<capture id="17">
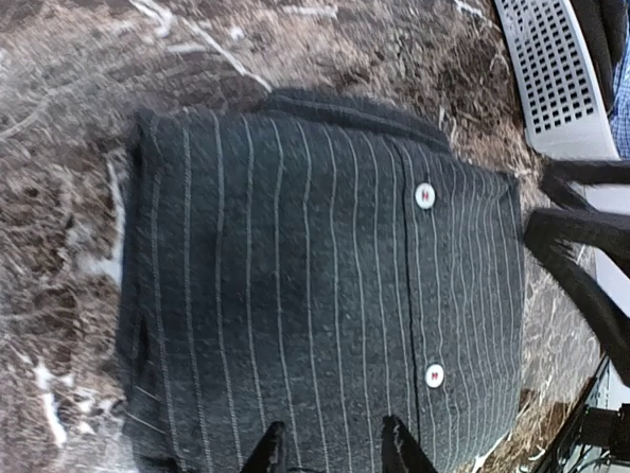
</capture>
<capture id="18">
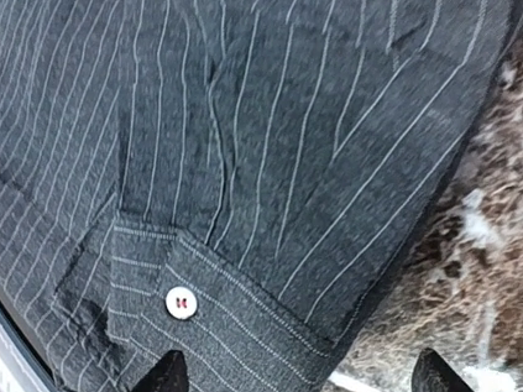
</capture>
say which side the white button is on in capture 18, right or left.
left
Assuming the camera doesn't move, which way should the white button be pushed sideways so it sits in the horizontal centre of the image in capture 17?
left
